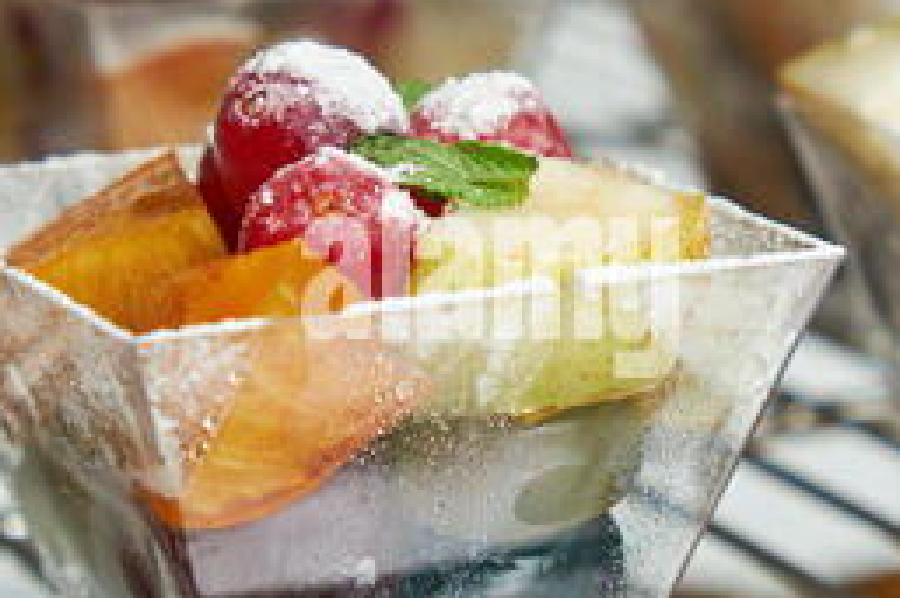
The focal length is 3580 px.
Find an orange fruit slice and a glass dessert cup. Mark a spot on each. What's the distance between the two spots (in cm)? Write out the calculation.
Orange fruit slice: at (274, 389), depth ≈ 26.1 cm
Glass dessert cup: at (383, 533), depth ≈ 27.5 cm
Difference across the image ≈ 1.4 cm
Depth difference = 27.5 - 26.1 = 1.4 cm
Total distance = sqrt(difference across the image^2 + depth difference^2) = sqrt(1.4^2 + 1.4^2) = 2.0 cm
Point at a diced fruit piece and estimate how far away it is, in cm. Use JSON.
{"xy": [562, 309], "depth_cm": 26.5}
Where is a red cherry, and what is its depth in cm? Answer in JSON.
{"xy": [288, 120], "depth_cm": 28.2}
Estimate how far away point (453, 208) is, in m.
0.275
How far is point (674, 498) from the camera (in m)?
0.288
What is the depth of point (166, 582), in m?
0.277
